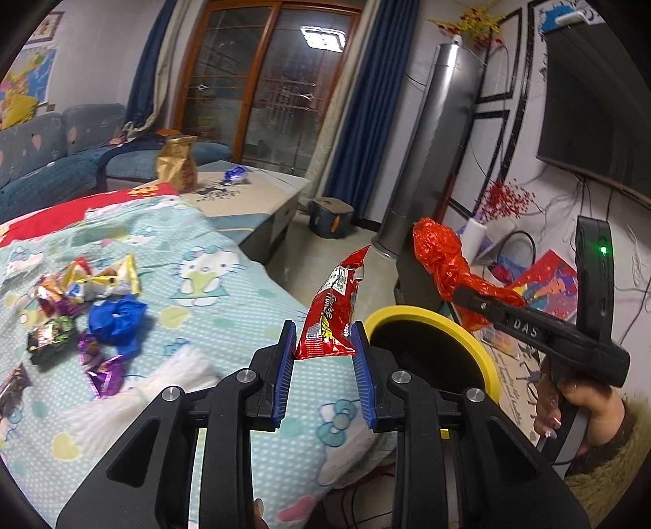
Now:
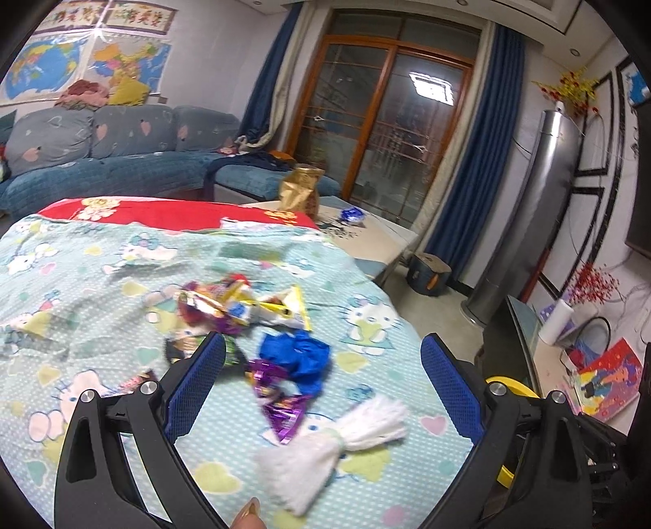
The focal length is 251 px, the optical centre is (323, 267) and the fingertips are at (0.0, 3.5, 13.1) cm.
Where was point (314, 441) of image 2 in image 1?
[116, 401]
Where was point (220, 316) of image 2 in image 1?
[59, 299]
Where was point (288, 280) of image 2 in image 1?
[124, 250]
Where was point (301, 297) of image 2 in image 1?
[133, 264]
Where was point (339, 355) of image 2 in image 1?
[162, 312]
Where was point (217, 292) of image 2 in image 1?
[59, 279]
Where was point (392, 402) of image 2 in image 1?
[192, 353]
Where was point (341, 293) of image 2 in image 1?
[177, 250]
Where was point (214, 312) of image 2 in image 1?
[55, 297]
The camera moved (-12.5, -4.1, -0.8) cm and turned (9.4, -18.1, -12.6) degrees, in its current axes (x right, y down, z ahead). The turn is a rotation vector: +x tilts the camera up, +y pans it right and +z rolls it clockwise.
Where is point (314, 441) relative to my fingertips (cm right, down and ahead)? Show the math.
In image 1: (116, 401)
Lens distortion: too large to triangulate
Depth ≈ 14.9 cm
Right of the camera ≈ -0.7 cm
Down from the camera ≈ 12.6 cm
From the fingertips = (right, down, depth) - fingertips = (-0.7, 12.6, 14.9) - (0.0, 3.5, 13.1) = (-0.7, 9.1, 1.8) cm
Is that point where the fingertips would close? no
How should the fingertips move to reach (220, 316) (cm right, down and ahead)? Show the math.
In image 1: (59, 299)
Lens distortion: too large to triangulate
Depth ≈ 23.6 cm
Right of the camera ≈ -10.5 cm
Down from the camera ≈ 5.0 cm
From the fingertips = (right, down, depth) - fingertips = (-10.5, 5.0, 23.6) - (0.0, 3.5, 13.1) = (-10.5, 1.5, 10.5) cm
Is that point where the fingertips would close? no
